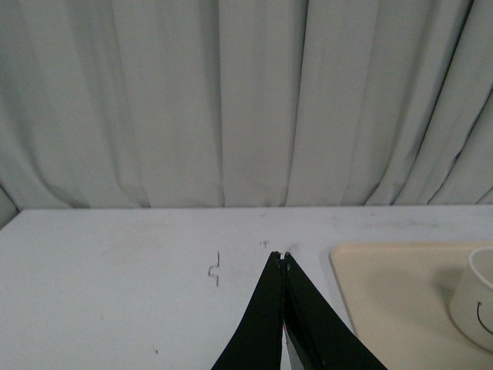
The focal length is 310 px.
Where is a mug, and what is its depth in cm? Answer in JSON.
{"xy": [477, 299], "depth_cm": 33.6}
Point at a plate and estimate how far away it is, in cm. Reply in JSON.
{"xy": [385, 296], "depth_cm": 41.8}
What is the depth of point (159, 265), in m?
0.47
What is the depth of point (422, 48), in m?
0.44
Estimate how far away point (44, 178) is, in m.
0.56
